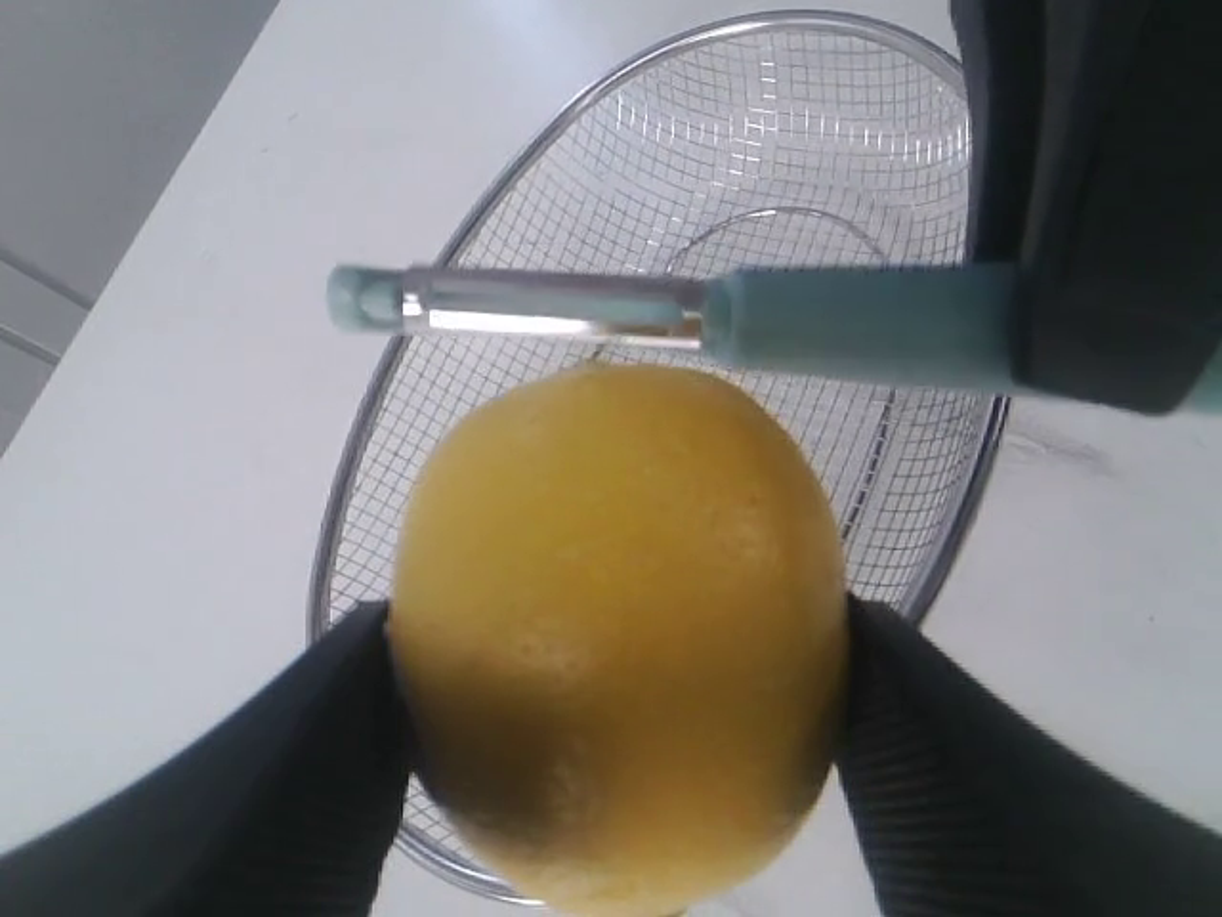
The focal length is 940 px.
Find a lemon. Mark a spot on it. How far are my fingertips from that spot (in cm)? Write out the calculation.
Where the fingertips would meet: pixel (621, 666), depth ≈ 12.0 cm
Lemon: pixel (621, 635), depth ≈ 9.6 cm
Forward = object depth - fingertip depth = 9.6 - 12.0 = -2.4 cm
Right of the fingertips ≈ 0.0 cm
Down from the fingertips ≈ -0.9 cm
Straight-line distance = √(forward² + right² + down²) = √((-2.4)² + 0.0² + (-0.9)²) = 2.6 cm
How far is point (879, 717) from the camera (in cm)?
10.1
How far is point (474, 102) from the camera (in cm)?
52.6
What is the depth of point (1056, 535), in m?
0.30
